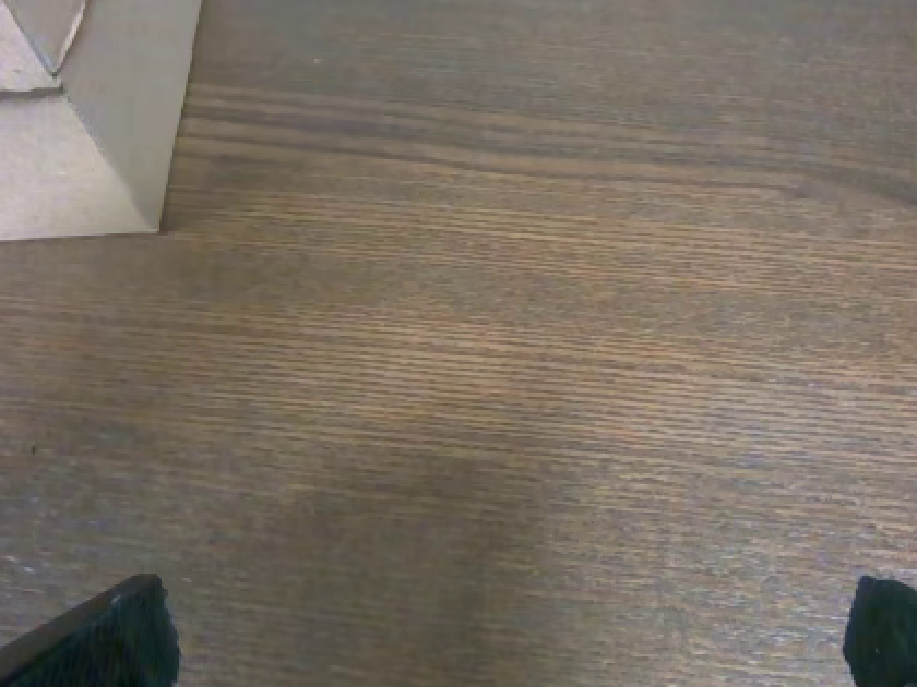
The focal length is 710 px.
**How far off are the gripper fingertips from the box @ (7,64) in inches?**
~6.8 inches.

